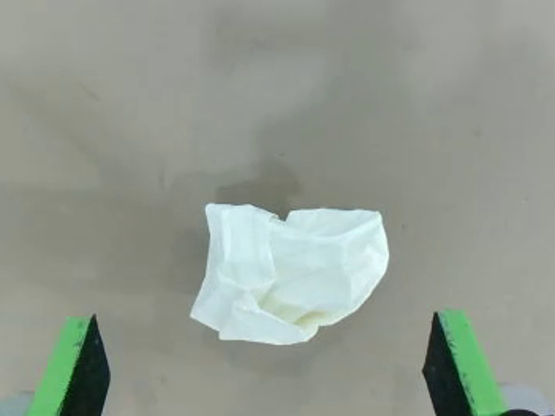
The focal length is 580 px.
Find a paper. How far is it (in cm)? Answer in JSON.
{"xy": [283, 279], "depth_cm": 15.2}
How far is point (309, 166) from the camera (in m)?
0.17
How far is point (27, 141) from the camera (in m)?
0.18
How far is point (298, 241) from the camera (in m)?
0.15
